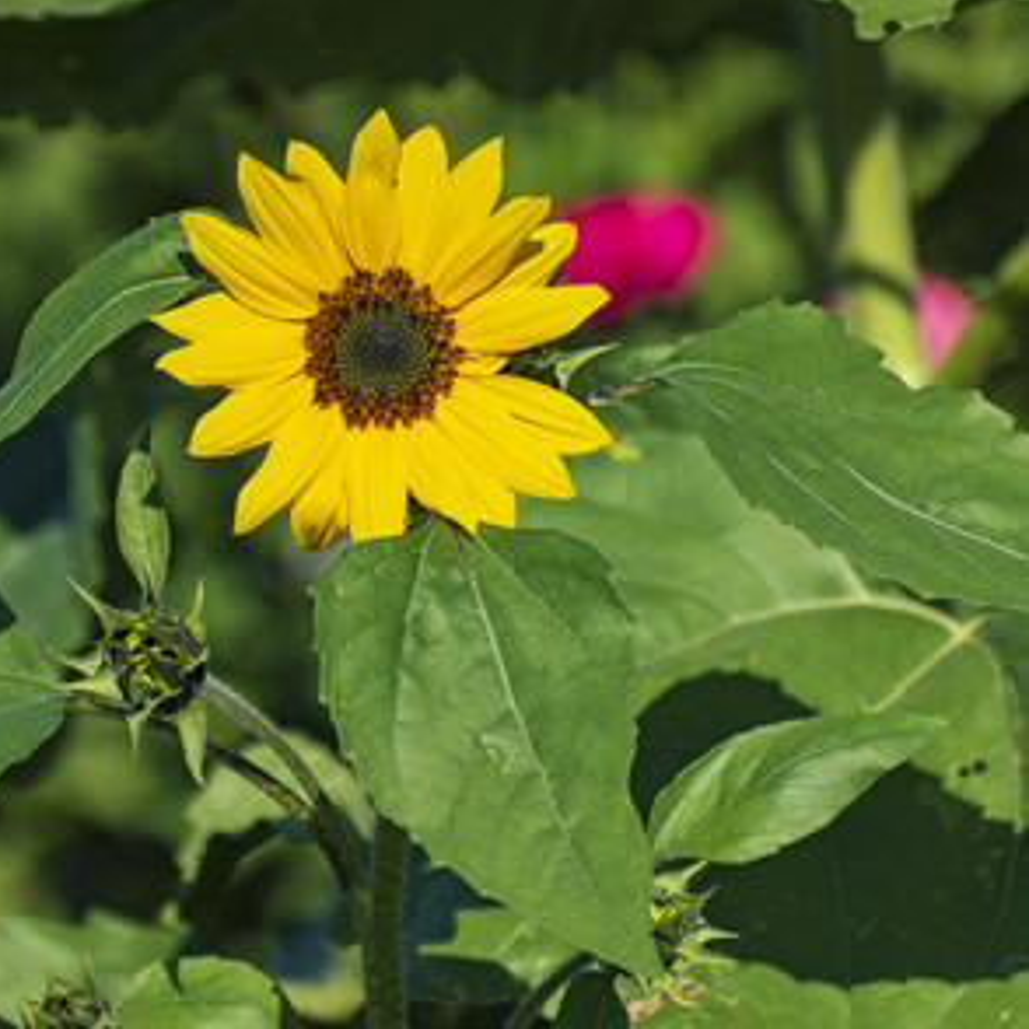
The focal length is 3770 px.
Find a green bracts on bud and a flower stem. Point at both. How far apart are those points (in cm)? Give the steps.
Green bracts on bud: at (148, 670), depth ~ 72.8 cm
Flower stem: at (260, 785), depth ~ 75.4 cm
Offset in the image plane ~ 3.4 cm
Depth offset = 75.4 - 72.8 = 2.6 cm
Distance = sqrt(offset in the image plane**2 + depth offset**2) = sqrt(3.4**2 + 2.6**2) = 4.3 cm
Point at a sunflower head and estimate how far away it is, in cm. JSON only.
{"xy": [383, 341], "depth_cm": 74.6}
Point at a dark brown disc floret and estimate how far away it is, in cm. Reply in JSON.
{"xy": [379, 351], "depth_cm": 74.4}
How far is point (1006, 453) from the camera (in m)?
0.731
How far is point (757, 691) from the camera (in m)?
0.879
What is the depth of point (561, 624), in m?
0.699
